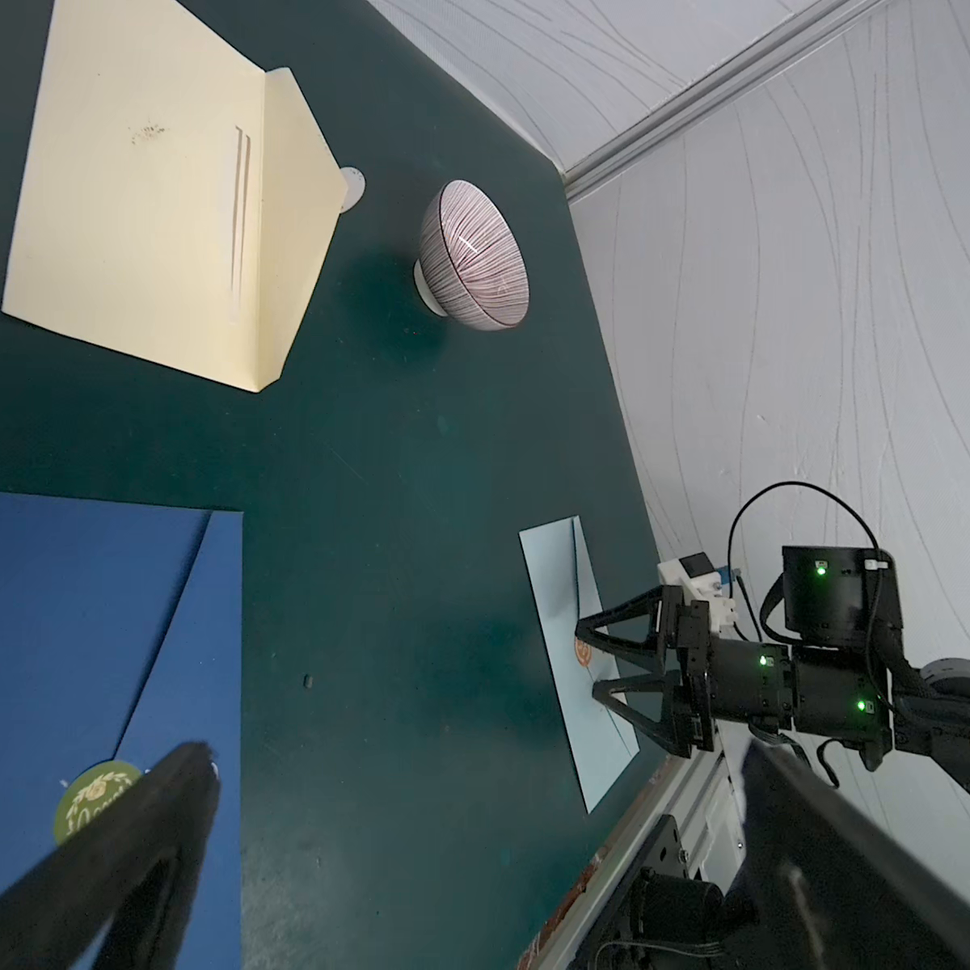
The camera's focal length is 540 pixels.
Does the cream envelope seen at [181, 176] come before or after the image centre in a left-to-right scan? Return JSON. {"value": "before"}
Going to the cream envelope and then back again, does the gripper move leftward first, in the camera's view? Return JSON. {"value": "yes"}
